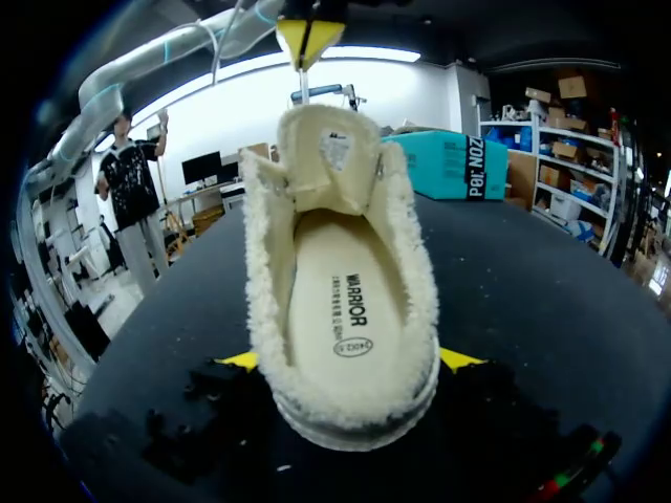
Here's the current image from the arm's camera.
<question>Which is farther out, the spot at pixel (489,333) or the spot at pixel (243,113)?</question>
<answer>spot at pixel (243,113)</answer>
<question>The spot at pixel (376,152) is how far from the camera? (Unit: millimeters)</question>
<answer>117</answer>
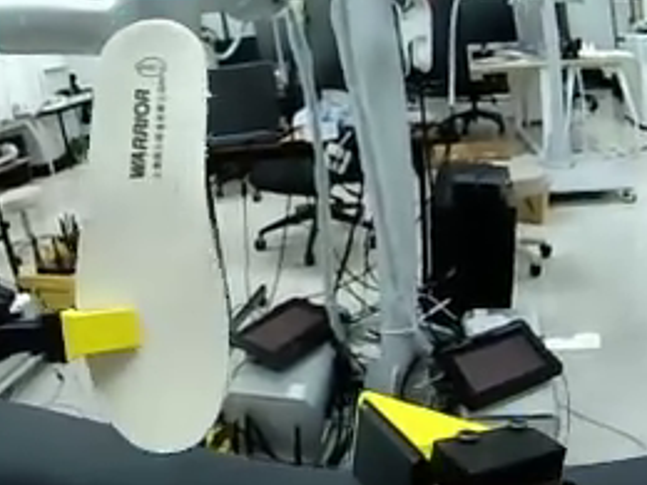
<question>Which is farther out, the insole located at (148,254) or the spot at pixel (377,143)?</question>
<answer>spot at pixel (377,143)</answer>
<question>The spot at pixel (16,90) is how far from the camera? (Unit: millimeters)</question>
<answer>5287</answer>
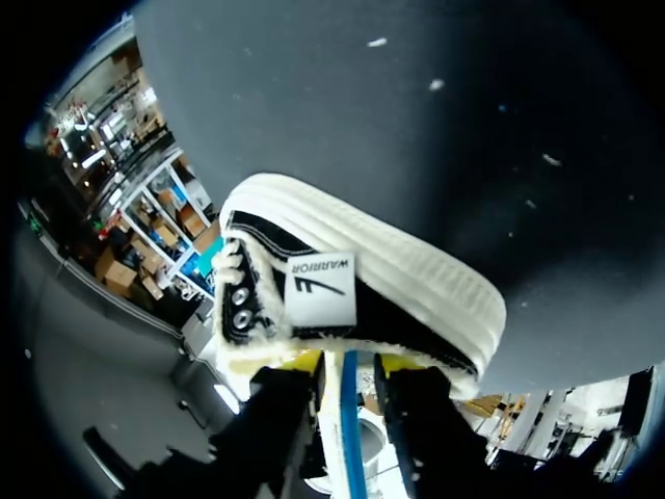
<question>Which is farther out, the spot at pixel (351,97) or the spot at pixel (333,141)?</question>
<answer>spot at pixel (333,141)</answer>
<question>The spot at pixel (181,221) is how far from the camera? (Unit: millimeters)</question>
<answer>2119</answer>
